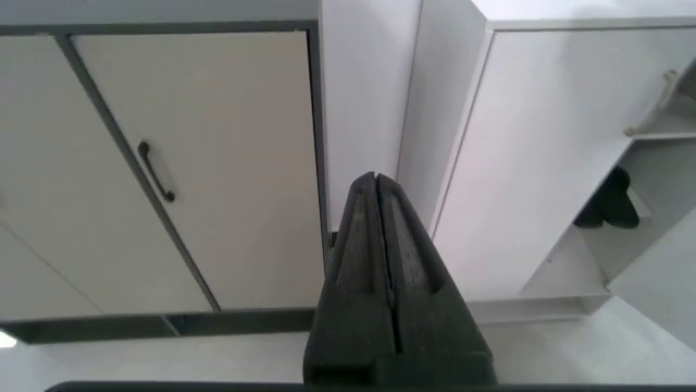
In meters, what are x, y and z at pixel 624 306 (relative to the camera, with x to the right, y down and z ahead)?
(0.726, 0.275, 0.916)

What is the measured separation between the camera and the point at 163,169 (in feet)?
1.48

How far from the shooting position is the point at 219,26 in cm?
33.2

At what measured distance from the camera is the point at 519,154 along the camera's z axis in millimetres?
465

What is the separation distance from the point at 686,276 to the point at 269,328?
2.762 ft

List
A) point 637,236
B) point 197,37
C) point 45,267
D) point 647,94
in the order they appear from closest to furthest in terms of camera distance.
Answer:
point 197,37, point 647,94, point 45,267, point 637,236

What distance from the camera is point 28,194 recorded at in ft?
1.54

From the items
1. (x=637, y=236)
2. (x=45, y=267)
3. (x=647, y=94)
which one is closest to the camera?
(x=647, y=94)

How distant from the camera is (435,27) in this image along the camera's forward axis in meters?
0.50

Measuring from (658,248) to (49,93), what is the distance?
0.97 metres

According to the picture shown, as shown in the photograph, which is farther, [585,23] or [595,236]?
[595,236]

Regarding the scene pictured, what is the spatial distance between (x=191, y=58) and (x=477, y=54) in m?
0.29

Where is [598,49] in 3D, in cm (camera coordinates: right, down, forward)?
(26.2, -15.7, 36.5)

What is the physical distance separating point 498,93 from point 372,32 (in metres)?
0.29

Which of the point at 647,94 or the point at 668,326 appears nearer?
the point at 647,94

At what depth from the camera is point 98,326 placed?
2.641 ft

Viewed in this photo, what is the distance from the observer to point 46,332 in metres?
0.81

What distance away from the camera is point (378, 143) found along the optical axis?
2.520ft

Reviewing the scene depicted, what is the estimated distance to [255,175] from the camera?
470 mm

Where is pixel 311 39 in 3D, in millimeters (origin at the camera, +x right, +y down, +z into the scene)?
(-34, -156, 343)

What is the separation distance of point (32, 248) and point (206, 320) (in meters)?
0.37

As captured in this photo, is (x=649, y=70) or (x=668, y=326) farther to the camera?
(x=668, y=326)

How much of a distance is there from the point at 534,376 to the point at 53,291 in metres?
1.01
